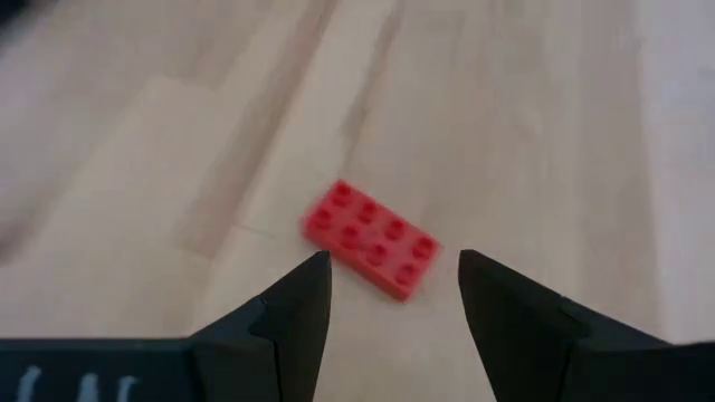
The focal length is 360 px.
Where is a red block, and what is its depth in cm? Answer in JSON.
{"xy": [373, 240], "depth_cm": 17.7}
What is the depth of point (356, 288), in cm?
18.4
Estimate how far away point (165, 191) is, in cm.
19.8
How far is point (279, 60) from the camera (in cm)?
24.4
